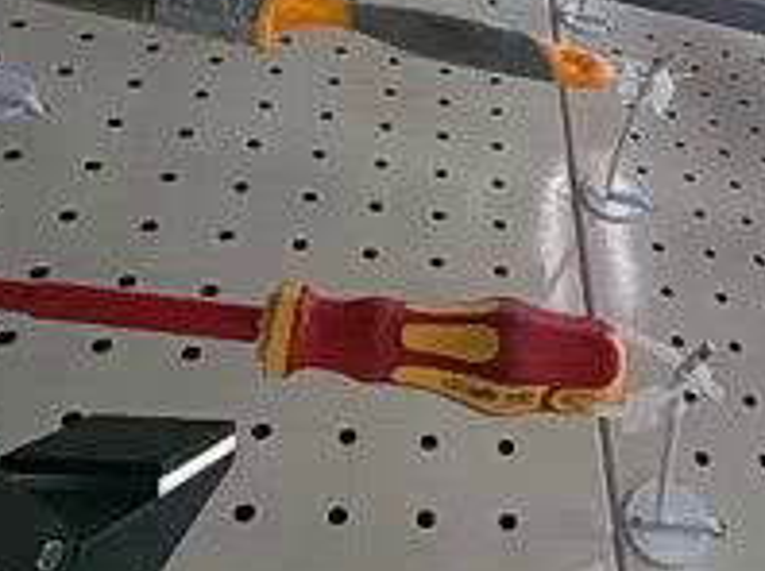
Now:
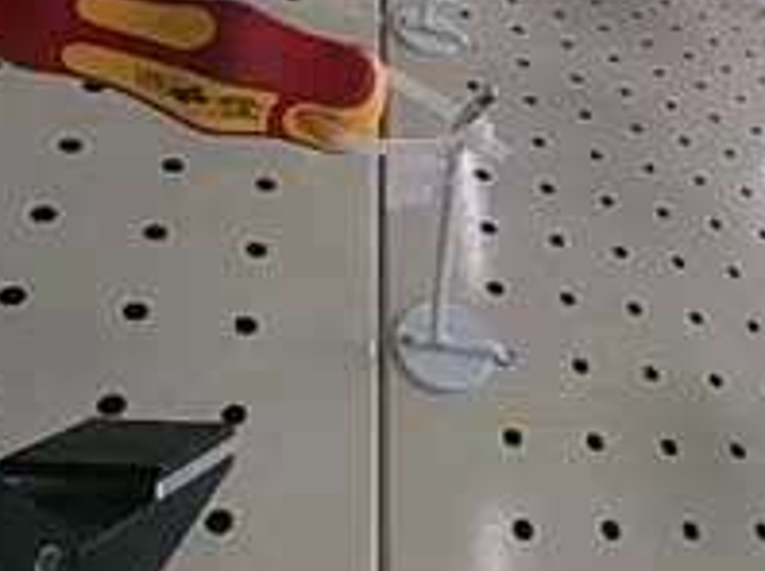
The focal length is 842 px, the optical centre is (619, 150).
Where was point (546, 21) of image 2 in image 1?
[714, 162]
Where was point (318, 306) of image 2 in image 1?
[561, 495]
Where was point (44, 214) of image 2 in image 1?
[346, 432]
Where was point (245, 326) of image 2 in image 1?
[507, 522]
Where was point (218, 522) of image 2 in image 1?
out of view
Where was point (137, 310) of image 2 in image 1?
[425, 514]
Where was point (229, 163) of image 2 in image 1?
hidden
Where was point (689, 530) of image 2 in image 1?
out of view
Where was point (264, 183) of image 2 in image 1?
hidden
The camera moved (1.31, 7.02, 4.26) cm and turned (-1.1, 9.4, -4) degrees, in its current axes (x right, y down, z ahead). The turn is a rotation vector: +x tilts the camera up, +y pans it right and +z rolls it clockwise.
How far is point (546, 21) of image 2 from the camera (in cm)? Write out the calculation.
In image 1: (714, 162)
Lens distortion: small
Without the rotation = (714, 162) rotated by (1.1, -9.4, 4) degrees = (575, 148)
Shift in y = 148 - 21 = 127 px
Pixels from centre = 148 - 150 = -2 px
Depth = (focal length * move down - pixels from centre * move ahead) / shift = (842 * 7.02 - (-2) * 4.26) / 127 = (5910.84 - (-8.52)) / 127 = 5919.36 / 127 = 46.6 cm
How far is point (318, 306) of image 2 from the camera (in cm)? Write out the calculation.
In image 1: (561, 495)
Lens distortion: small
Without the rotation = (561, 495) rotated by (1.1, -9.4, 4) degrees = (396, 476)
Shift in y = 476 - 306 = 170 px
Pixels from centre = 476 - 150 = 326 px
Depth = (focal length * move down - pixels from centre * move ahead) / shift = (842 * 7.02 - 326 * 4.26) / 170 = (5910.84 - 1388.76) / 170 = 4522.08 / 170 = 26.6 cm
